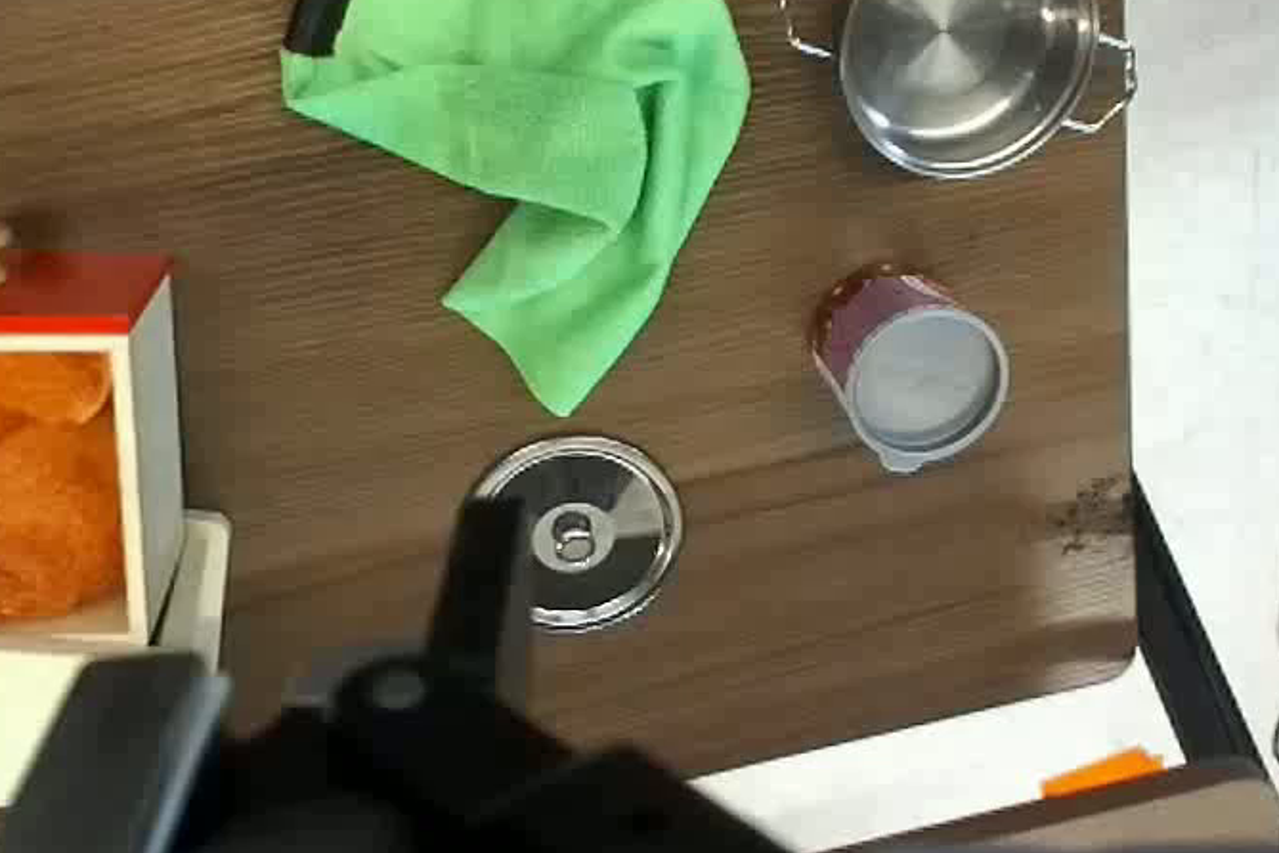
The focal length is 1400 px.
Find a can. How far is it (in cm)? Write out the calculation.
Location: (916, 358)
Endpoints: (853, 273), (968, 447)
Apparent size = √((968 - 853)² + (447 - 273)²) = 209 px
Physical size ≈ 8.6 cm
Depth = focal length × physical size / apparent size = 1400 × 8.6 / 209 = 57.6 cm
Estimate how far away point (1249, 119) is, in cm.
129.8
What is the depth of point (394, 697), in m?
0.112
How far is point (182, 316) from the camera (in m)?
0.546
